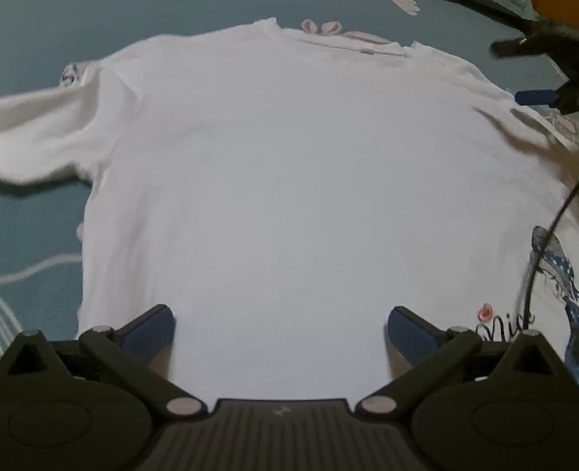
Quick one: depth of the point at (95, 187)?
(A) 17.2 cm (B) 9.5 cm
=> (A) 17.2 cm
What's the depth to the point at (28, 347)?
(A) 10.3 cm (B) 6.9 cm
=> (B) 6.9 cm
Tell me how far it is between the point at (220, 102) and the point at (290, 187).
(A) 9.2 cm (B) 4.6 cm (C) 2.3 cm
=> (A) 9.2 cm
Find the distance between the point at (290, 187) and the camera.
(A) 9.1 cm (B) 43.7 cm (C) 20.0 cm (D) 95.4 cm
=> (C) 20.0 cm
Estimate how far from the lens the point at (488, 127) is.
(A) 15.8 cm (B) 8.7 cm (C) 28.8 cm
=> (C) 28.8 cm
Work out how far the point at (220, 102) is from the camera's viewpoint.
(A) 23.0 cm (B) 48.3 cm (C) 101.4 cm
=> (A) 23.0 cm
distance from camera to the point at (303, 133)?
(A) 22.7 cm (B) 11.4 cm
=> (A) 22.7 cm
